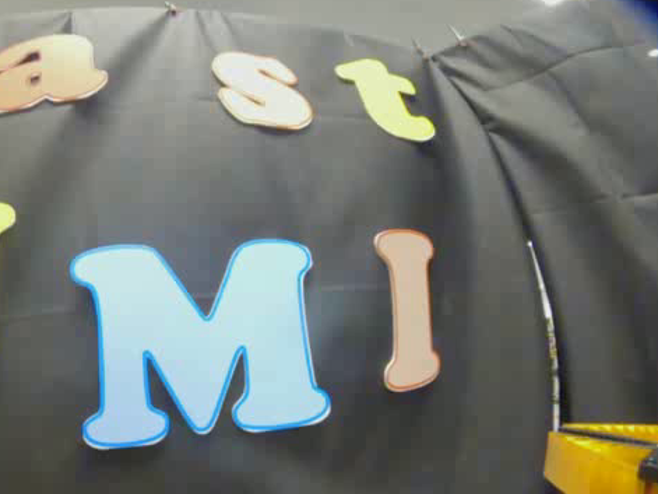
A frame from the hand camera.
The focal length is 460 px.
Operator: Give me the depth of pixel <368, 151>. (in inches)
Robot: It's 36.8 in away.
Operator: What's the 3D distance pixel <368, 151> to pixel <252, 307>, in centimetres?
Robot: Just about 46.9 cm.
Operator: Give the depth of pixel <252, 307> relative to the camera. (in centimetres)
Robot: Approximately 68.3 cm.
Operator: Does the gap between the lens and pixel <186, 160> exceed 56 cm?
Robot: Yep
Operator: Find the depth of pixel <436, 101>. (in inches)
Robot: Looks like 44.6 in.
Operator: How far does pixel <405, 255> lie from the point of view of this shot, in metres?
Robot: I'd estimate 0.863 m.
